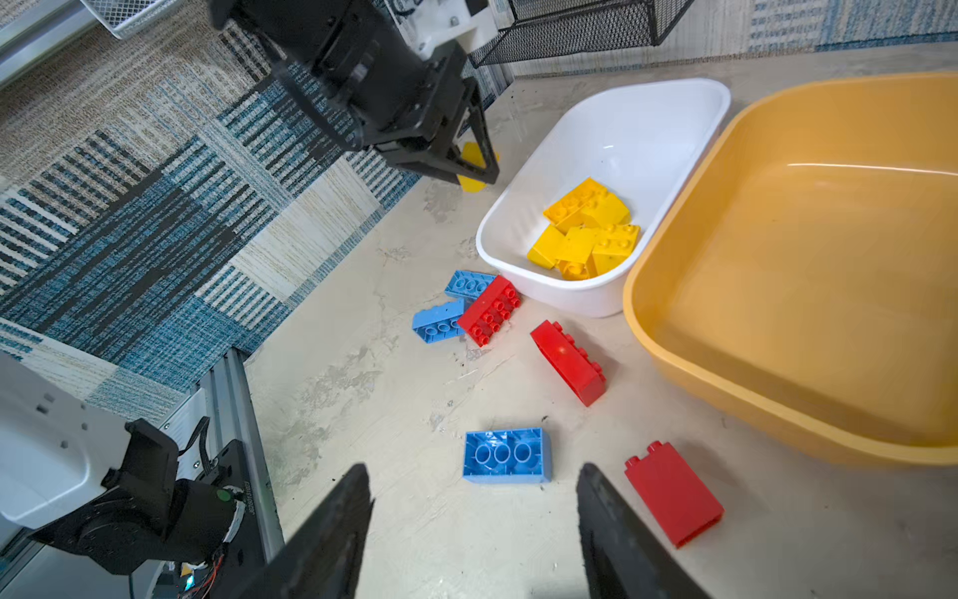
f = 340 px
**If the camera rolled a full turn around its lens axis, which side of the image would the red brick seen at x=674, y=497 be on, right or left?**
right

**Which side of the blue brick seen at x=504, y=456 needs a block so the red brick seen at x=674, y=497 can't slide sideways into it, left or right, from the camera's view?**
right

